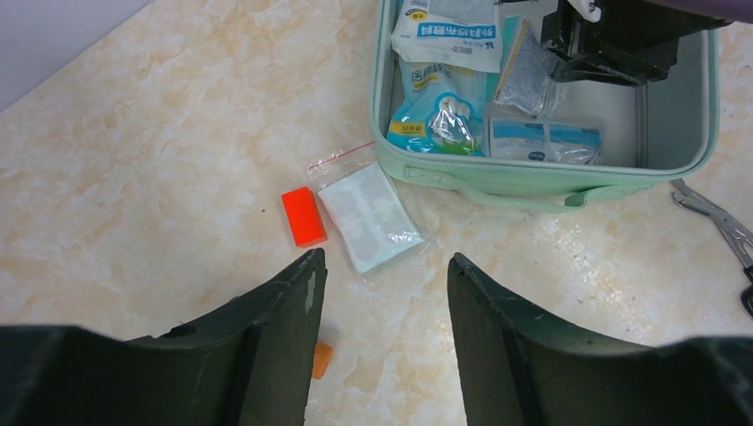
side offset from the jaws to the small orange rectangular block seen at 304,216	7.1cm to the left
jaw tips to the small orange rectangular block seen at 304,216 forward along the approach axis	14.0cm
